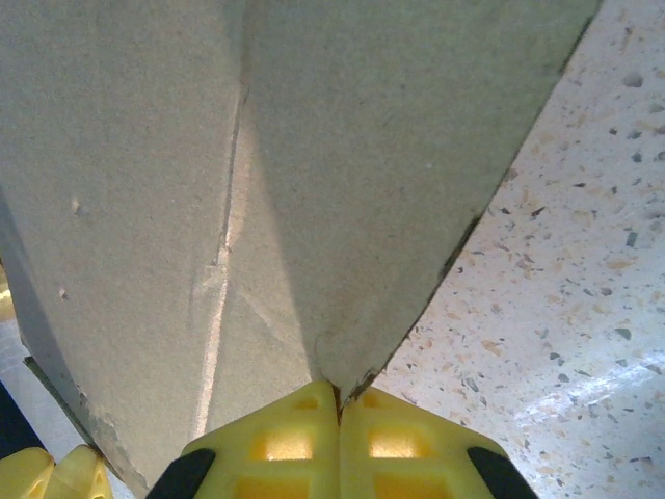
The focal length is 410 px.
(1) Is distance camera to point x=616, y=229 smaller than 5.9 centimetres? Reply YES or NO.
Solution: NO
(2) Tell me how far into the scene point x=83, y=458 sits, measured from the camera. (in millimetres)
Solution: 221 millimetres
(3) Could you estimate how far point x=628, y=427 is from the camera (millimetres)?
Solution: 105 millimetres
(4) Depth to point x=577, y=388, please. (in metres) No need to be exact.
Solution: 0.11 metres
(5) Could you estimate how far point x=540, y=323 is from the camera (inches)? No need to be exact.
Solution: 4 inches
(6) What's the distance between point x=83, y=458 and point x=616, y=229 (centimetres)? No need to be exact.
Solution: 27 centimetres
